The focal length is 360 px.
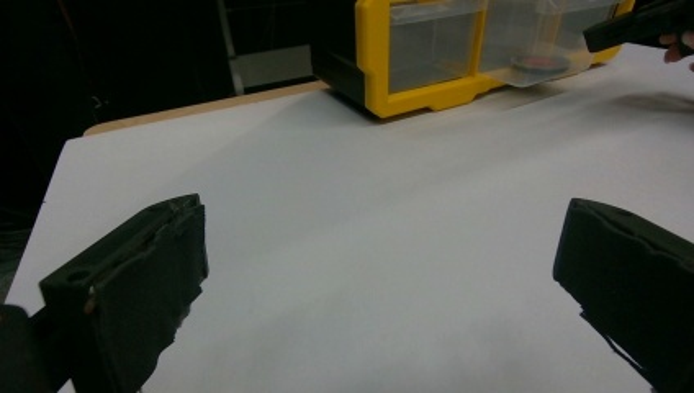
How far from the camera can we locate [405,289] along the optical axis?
18.7 centimetres

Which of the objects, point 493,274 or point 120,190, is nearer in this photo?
point 493,274

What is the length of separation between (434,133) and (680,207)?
18.4 cm

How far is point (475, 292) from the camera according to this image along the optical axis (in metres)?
0.183

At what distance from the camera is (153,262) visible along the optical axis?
6.9cm

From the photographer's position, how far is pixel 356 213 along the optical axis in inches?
9.50

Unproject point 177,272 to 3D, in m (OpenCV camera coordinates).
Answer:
(-0.037, 0.017, 0.078)

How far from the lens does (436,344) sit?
16.0 cm

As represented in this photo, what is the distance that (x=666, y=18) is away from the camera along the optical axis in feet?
0.972

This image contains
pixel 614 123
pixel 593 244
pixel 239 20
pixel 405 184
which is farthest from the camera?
pixel 239 20

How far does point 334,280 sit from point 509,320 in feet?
0.292

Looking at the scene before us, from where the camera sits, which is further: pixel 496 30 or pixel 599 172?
pixel 496 30

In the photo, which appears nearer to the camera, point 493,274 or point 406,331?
point 406,331

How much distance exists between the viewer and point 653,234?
0.070 metres

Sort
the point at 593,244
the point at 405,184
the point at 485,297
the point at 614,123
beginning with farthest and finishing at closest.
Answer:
the point at 614,123 → the point at 405,184 → the point at 485,297 → the point at 593,244

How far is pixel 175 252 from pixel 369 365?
0.355ft

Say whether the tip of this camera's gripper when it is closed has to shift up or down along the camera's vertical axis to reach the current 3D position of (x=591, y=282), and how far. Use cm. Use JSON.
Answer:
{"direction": "down", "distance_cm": 1.7}

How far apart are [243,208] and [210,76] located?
153.3 centimetres

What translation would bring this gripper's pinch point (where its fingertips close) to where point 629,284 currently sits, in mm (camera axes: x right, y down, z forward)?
(46, 15, -42)

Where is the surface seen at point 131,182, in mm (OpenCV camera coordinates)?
(-176, -12, 288)

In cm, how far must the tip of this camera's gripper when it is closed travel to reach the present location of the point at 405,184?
16.1

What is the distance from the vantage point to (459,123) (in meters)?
0.352

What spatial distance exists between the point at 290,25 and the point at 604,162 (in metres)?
1.651

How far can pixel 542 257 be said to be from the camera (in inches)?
7.88

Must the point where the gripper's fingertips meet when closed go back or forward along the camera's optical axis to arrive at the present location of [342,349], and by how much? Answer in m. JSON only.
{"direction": "forward", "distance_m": 0.049}

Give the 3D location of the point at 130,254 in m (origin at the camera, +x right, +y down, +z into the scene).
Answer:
(-0.040, 0.011, 0.065)

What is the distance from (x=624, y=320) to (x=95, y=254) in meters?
0.103
